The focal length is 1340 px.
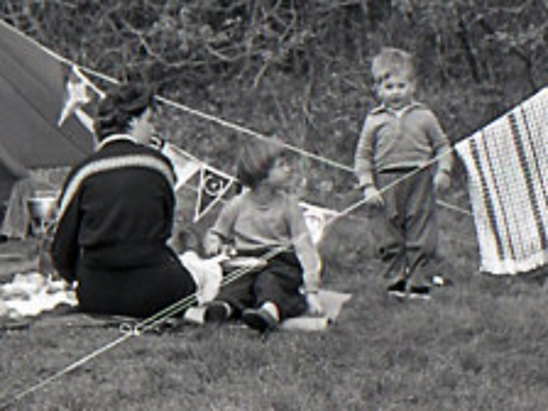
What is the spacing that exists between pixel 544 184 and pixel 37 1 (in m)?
5.66

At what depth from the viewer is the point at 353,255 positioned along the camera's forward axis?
699 cm

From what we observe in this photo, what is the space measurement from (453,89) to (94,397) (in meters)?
5.51

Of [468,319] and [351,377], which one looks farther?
[468,319]

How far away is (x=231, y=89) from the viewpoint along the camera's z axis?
10320mm

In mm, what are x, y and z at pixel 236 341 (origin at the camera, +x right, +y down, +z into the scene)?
(-145, 526, 5253)

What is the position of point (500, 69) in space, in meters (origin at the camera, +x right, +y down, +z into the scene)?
(1.63, -0.98, 9.58)

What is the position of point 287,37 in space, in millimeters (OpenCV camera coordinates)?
(103, -1276, 10189)

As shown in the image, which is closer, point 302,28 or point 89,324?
point 89,324

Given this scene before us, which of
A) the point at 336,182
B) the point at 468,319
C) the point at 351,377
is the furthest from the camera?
the point at 336,182

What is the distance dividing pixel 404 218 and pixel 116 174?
5.06 feet

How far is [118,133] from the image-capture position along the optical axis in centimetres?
551

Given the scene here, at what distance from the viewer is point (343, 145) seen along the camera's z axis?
31.5 feet

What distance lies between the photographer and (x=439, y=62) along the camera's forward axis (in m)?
9.69

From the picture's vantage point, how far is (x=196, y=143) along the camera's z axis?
10.1 meters

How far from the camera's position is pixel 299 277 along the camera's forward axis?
223 inches

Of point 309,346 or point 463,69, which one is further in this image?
point 463,69

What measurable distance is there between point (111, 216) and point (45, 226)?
1993mm

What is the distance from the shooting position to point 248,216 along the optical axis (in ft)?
18.8

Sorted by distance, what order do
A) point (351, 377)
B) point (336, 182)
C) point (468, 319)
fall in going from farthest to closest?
point (336, 182) → point (468, 319) → point (351, 377)

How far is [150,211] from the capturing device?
5.43 meters

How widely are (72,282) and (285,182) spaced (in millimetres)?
1029

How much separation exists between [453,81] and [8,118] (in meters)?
3.38
